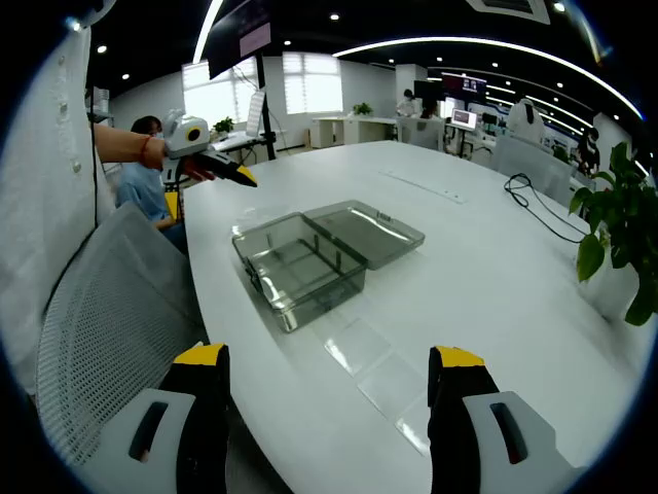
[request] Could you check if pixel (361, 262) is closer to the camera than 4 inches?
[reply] No.
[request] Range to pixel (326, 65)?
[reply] 160.0 inches.
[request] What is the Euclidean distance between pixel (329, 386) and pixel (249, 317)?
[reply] 4.8 inches.
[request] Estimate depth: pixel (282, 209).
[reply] 18.0 inches.
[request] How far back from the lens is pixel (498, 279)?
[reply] 10.0 inches.
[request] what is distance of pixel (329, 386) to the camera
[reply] 6.6 inches.
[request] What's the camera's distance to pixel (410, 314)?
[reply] 9.0 inches.
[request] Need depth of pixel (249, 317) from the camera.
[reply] 9.3 inches.
